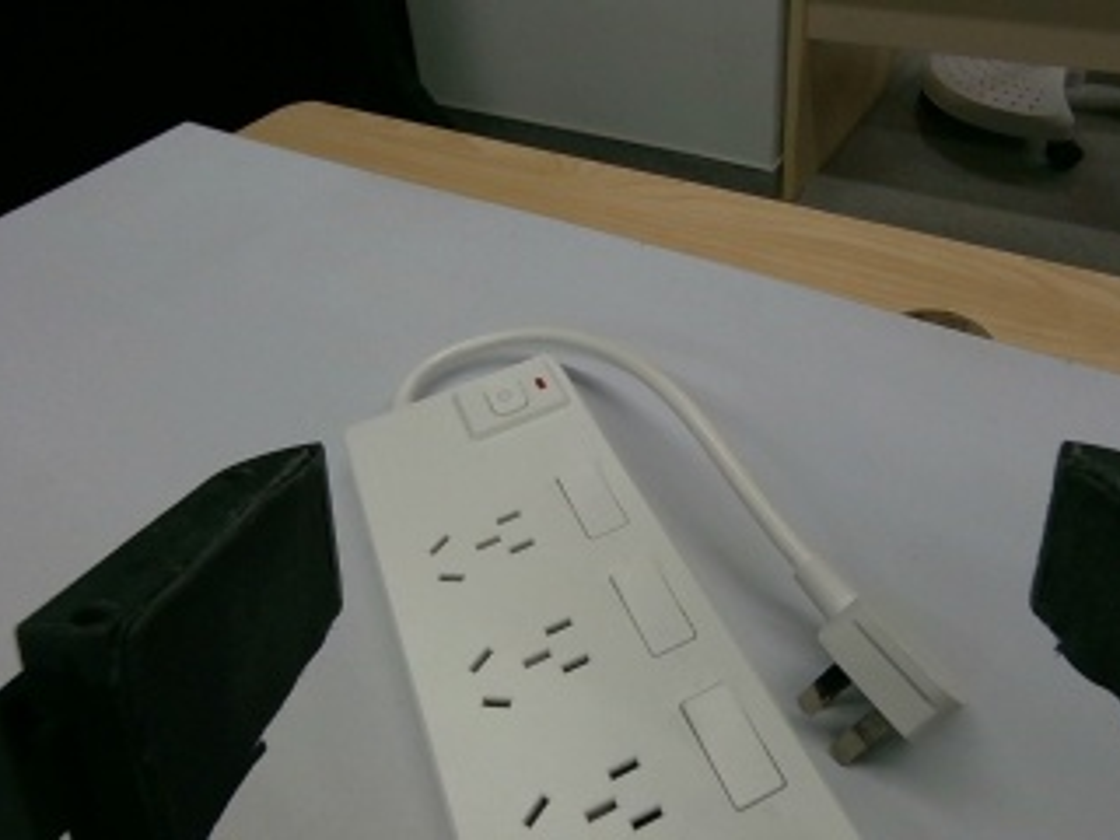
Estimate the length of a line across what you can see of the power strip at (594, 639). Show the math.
Physical size ≈ 8.4 cm
Opposite edges: (430, 744), (693, 577)
Apparent size = sqrt((693 - 430)^2 + (744 - 577)^2) = 312 px
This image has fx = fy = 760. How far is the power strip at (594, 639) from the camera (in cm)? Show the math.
Depth = focal length * physical size / apparent size = 760 * 8.4 / 312 = 20.5 cm
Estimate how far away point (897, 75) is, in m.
1.893
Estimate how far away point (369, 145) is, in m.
0.557
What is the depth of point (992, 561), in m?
0.245
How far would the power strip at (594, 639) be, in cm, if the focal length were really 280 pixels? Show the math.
Depth = focal length * physical size / apparent size = 280 * 8.4 / 312 = 7.5 cm
